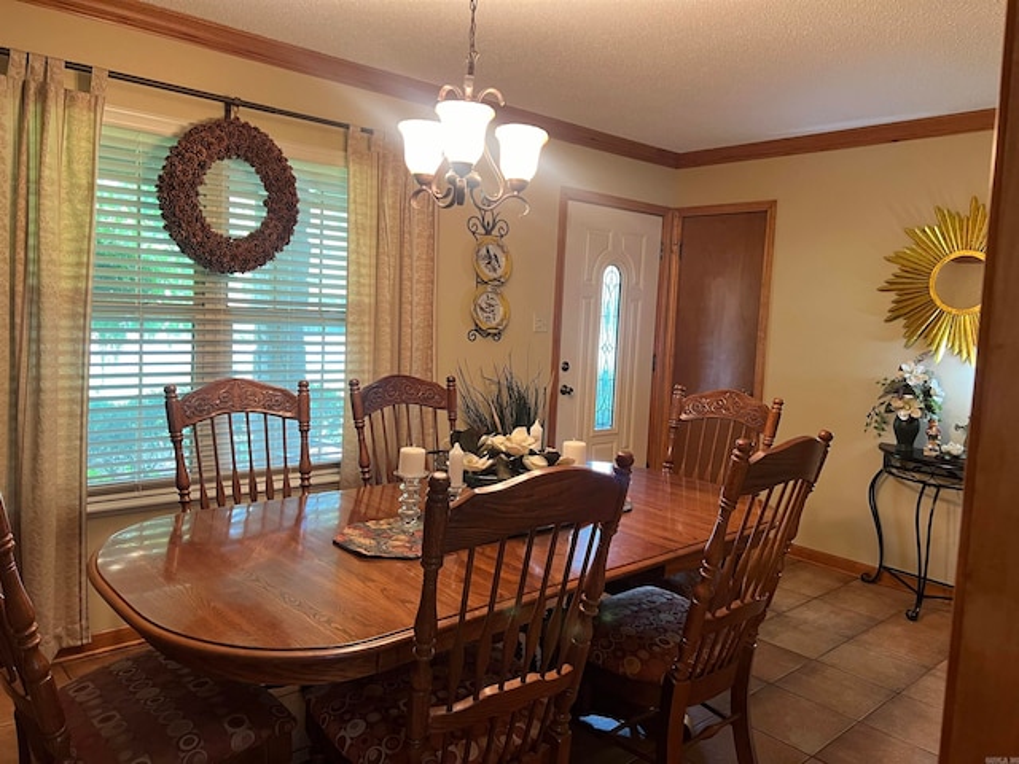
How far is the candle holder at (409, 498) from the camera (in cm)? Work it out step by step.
Edges: (412, 475), (411, 532)
Actual size ≈ 15.5 cm
Apparent size = √((412 - 411)² + (532 - 475)²) = 57 px
Focal length ≈ 740 px
Depth = focal length · actual size / apparent size = 740 · 15.5 / 57 = 201.2 cm
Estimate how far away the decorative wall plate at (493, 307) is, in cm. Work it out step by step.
Edges: (490, 286), (490, 334)
Actual size ≈ 26.5 cm
Apparent size = 334 - 286 = 48 px
Depth = focal length · actual size / apparent size = 740 · 26.5 / 48 = 408.5 cm
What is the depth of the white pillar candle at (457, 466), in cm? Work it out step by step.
Edges: (456, 442), (455, 490)
Actual size ≈ 13.4 cm
Apparent size = √((456 - 455)² + (490 - 442)²) = 48 px
Depth = focal length · actual size / apparent size = 740 · 13.4 / 48 = 206.6 cm
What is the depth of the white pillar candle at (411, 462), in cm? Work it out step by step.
Edges: (411, 445), (411, 478)
Actual size ≈ 8.5 cm
Apparent size = 478 - 445 = 33 px
Depth = focal length · actual size / apparent size = 740 · 8.5 / 33 = 190.6 cm
